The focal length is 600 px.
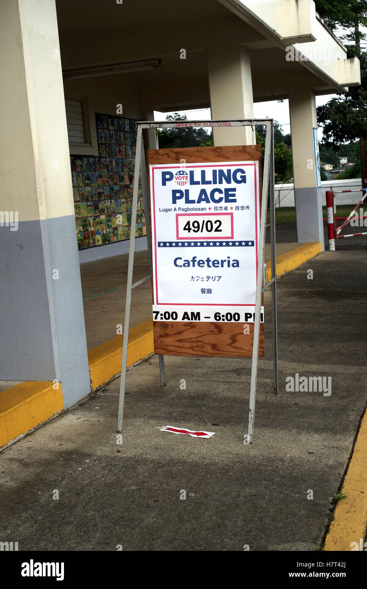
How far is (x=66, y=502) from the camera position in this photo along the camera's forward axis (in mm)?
3436

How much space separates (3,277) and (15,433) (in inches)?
48.5

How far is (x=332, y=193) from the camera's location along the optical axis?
1359 cm

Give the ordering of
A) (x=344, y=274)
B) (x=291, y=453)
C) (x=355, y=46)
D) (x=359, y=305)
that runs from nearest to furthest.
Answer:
(x=291, y=453)
(x=359, y=305)
(x=344, y=274)
(x=355, y=46)

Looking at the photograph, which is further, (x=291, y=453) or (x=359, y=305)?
(x=359, y=305)

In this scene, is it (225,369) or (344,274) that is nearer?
(225,369)

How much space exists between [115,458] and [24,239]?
1.80 meters

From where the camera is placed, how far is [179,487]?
3.54 meters

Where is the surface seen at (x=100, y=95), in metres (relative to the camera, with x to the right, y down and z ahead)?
(-1.92, -4.60, 13.92)

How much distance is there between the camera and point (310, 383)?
5254 mm

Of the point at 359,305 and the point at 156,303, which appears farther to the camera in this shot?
the point at 359,305

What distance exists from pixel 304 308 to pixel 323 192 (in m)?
30.3

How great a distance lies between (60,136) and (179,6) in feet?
14.5

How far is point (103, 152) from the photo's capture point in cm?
1409

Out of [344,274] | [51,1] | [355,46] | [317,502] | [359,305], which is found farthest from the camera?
[355,46]

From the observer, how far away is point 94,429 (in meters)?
4.48

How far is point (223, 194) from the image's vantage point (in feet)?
14.8

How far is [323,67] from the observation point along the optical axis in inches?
498

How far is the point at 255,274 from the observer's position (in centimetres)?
450

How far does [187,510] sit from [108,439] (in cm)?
117

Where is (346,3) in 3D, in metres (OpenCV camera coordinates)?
(7.41, -13.20, 27.28)

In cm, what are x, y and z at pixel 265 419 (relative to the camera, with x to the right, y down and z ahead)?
(61, 94, 453)

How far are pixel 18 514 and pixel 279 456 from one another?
1646 millimetres
